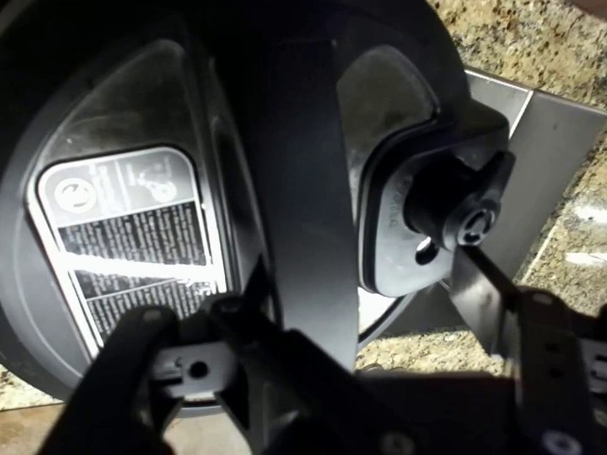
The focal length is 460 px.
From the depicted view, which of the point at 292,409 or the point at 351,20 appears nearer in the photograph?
the point at 292,409

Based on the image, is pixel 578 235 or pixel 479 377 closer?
pixel 479 377

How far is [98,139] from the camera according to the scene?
13.3cm

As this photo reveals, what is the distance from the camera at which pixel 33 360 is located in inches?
6.46

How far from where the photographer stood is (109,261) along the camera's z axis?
0.153 meters

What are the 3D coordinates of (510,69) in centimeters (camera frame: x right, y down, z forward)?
(22.9, -17.6, 52.4)

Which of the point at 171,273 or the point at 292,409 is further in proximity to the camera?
the point at 171,273

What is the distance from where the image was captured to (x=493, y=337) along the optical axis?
13.5 cm

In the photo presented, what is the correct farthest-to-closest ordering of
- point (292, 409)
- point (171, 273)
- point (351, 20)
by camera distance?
point (171, 273) > point (351, 20) > point (292, 409)

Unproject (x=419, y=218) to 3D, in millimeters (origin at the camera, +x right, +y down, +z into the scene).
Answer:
(42, -3, 171)

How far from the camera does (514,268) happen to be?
759 millimetres

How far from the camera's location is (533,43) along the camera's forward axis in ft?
1.709

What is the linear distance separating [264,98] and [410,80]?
0.070 meters

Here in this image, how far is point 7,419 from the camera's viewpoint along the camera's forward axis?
0.428 m

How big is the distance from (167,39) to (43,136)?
0.044 meters

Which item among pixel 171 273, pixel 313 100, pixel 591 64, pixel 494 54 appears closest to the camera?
pixel 313 100

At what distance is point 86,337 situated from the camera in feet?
0.540

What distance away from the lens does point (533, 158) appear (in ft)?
2.094

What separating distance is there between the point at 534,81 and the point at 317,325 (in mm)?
541

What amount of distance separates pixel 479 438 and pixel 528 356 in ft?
0.075

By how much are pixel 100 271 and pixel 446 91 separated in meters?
0.138

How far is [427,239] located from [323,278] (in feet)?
0.280

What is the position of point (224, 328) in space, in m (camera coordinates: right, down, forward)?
(-0.020, 0.025, 0.114)
